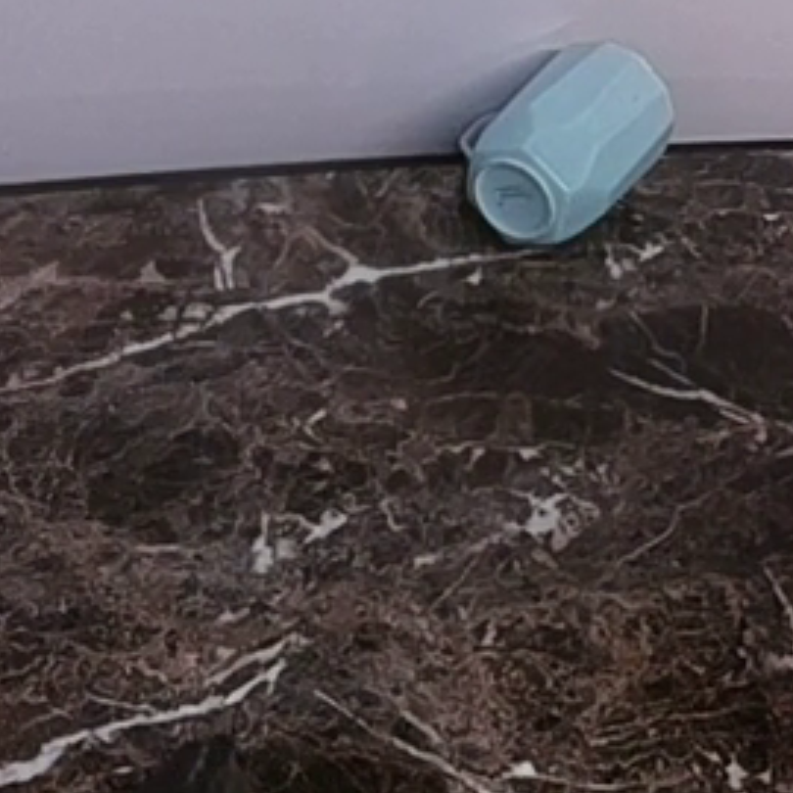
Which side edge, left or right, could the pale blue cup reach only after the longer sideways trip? left
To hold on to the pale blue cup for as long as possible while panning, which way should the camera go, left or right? right
